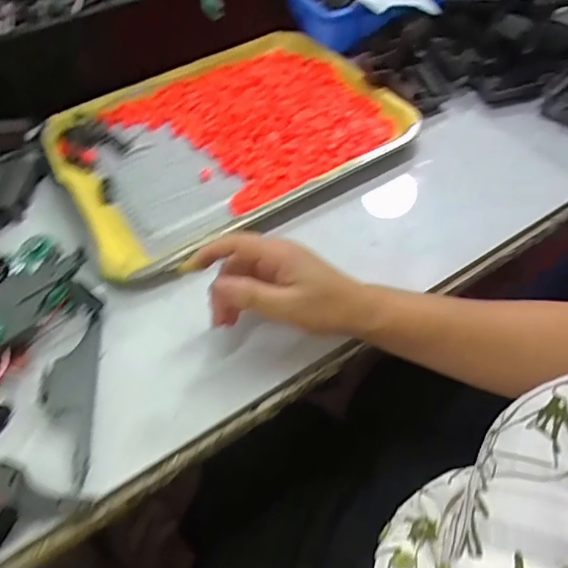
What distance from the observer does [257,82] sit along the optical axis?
1.764ft

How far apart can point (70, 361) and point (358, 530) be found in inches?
17.29

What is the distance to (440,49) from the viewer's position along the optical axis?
56.0cm

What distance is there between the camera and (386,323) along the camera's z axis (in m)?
0.341

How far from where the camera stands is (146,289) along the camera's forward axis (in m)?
0.402

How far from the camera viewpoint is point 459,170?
0.503 m

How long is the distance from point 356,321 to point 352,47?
39.7 cm

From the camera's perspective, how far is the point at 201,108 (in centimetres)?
53.2

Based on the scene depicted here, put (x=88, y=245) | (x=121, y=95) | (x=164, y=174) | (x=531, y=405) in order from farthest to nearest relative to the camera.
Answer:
(x=121, y=95) > (x=164, y=174) > (x=88, y=245) > (x=531, y=405)

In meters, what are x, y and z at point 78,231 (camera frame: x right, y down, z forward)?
(-0.189, -0.048, 0.444)

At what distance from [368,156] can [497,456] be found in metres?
0.327

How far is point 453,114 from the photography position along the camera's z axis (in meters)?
0.534

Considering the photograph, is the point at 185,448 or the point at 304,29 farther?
the point at 304,29

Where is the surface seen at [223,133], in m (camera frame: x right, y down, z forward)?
(-0.064, -0.162, 0.517)

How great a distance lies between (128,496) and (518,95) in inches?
21.76

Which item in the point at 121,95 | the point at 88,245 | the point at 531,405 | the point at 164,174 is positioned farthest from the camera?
the point at 121,95

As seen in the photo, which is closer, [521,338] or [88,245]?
[521,338]

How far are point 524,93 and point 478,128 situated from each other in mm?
80

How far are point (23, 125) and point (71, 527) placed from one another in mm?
395

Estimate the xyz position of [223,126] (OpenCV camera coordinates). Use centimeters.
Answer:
(-6.4, -16.7, 51.2)

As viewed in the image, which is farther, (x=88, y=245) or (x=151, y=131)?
(x=151, y=131)

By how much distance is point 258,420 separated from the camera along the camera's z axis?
0.356 m

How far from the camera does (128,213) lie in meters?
0.469
